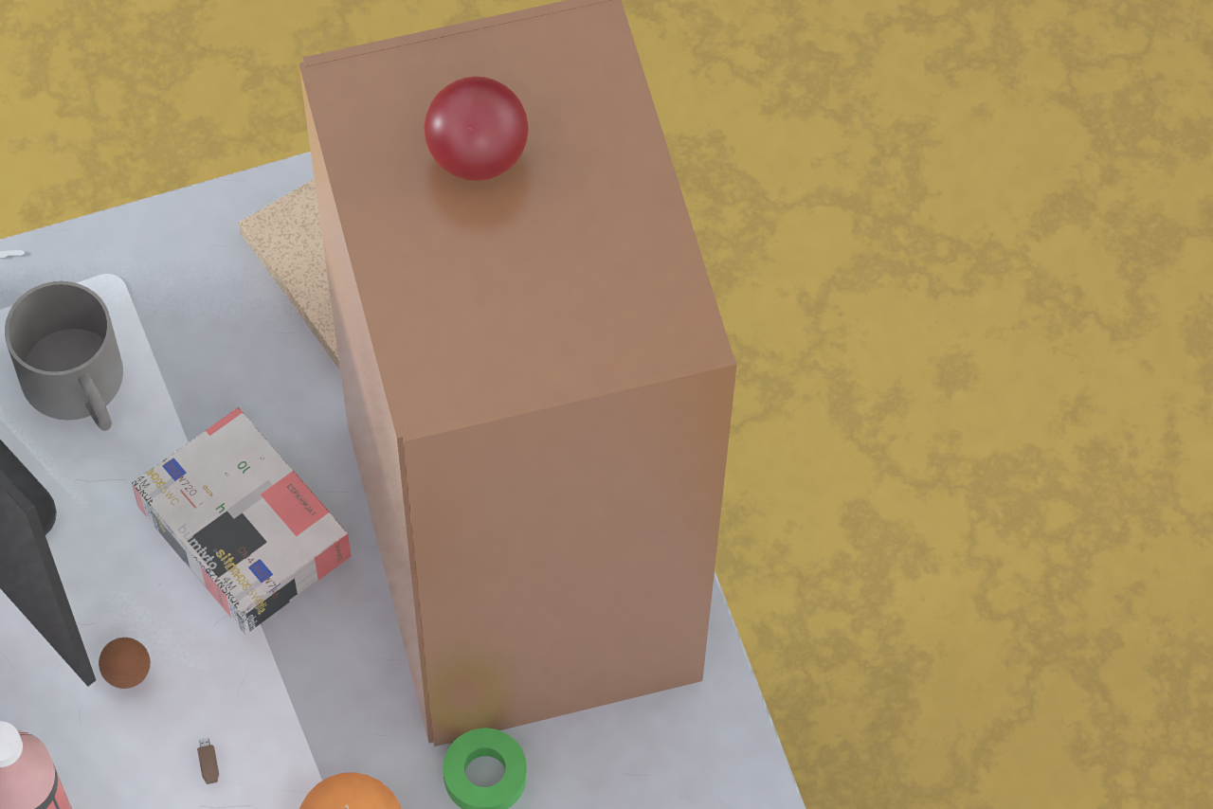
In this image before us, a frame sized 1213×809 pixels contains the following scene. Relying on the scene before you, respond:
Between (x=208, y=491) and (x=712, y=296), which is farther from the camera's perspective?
(x=208, y=491)

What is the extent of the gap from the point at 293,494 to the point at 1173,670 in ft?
3.509

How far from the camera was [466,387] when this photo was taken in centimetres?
205.6

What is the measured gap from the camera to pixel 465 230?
2.105 meters

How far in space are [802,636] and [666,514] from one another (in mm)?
1032

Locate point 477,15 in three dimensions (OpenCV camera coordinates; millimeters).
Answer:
(-141, -424, 3571)

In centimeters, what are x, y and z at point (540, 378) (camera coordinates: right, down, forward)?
(-4.1, -1.6, 205.9)

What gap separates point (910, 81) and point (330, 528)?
120.6 cm

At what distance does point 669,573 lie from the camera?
2.346 m

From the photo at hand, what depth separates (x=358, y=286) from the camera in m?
2.086

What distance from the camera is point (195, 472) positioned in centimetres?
258.0

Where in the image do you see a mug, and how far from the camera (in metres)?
(64, 351), 2.674 metres

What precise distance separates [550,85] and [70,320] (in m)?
0.669

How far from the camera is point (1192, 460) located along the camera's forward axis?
334.8 cm

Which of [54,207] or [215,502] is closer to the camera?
[215,502]

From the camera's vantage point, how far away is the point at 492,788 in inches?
98.47

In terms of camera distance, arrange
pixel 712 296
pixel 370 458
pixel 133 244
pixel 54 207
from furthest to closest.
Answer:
pixel 54 207
pixel 133 244
pixel 370 458
pixel 712 296

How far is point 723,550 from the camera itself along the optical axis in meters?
3.297
